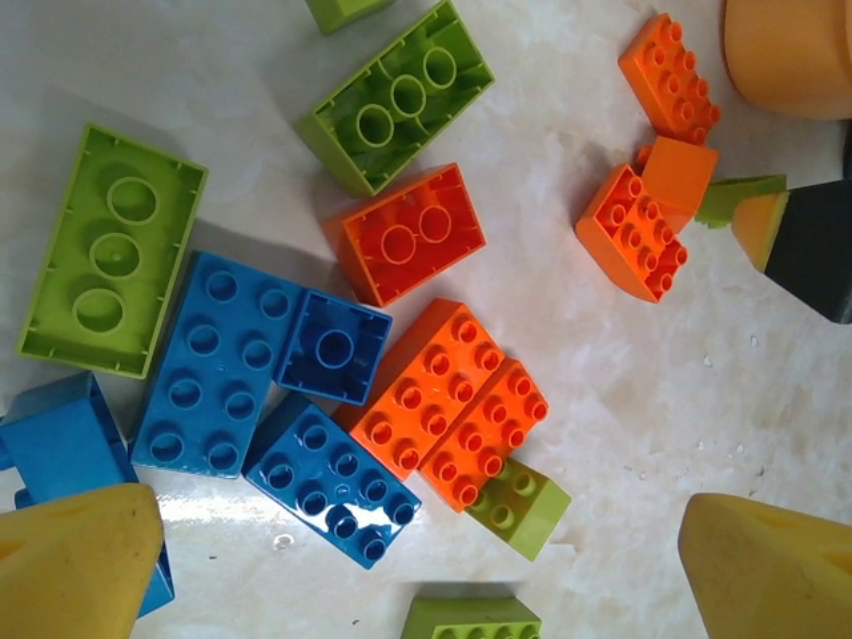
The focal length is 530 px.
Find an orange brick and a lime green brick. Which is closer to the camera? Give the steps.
Orange brick: pixel (433, 372), depth ≈ 18.9 cm
Lime green brick: pixel (522, 505), depth ≈ 21.5 cm
Depths: 18.9 < 21.5
Closer to the camera: orange brick
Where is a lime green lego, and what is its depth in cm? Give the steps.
Pixel: (123, 226)
Edges: (81, 364), (147, 147)
Apparent size = √((147 − 81)² + (364 − 147)²) = 227 px
Physical size ≈ 6.3 cm
Depth = focal length × physical size / apparent size = 530 × 6.3 / 227 = 14.7 cm
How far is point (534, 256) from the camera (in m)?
0.234
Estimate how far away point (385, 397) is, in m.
0.184
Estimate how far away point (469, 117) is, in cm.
20.7
